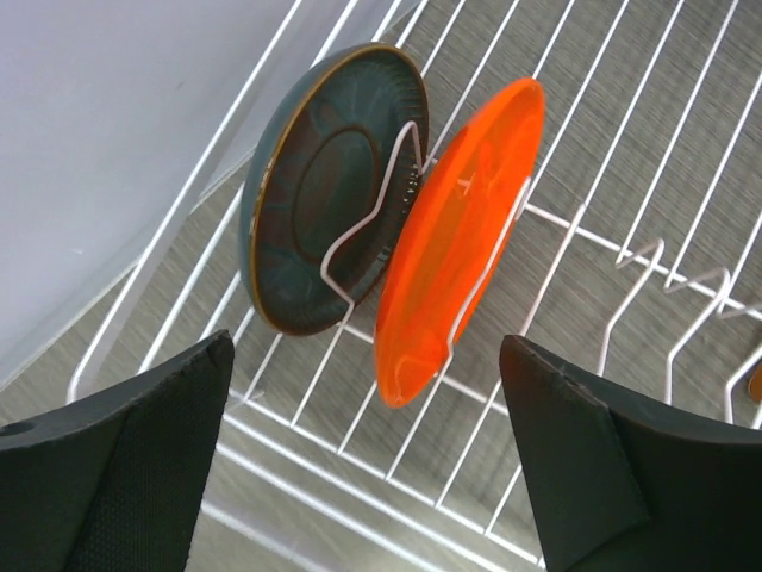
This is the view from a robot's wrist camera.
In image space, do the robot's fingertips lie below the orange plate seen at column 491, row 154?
Yes

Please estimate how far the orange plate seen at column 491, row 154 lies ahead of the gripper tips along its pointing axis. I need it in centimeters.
8.7 cm

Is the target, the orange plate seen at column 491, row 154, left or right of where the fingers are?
Right

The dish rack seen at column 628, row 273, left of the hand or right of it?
Right

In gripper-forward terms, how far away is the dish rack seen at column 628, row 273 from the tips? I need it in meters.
0.105 m

